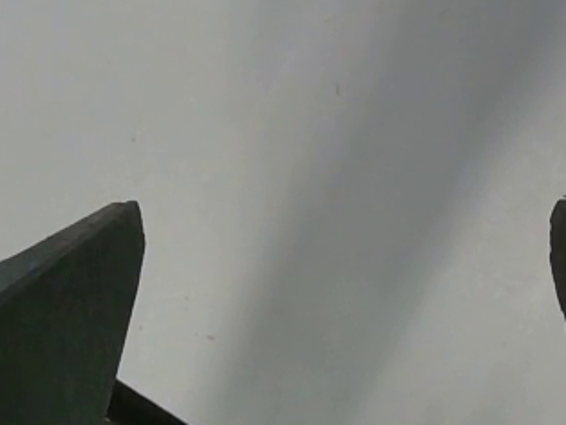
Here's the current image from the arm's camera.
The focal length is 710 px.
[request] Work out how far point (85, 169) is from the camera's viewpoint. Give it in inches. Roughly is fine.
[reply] ~16 in
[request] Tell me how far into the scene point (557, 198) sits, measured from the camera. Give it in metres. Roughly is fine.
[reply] ~0.32 m
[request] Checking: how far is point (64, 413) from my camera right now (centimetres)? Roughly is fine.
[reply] ~12 cm
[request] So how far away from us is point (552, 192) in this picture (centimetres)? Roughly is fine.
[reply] ~32 cm
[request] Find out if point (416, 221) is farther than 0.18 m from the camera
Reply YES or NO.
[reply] YES
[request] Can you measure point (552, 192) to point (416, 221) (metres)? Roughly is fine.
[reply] ~0.07 m
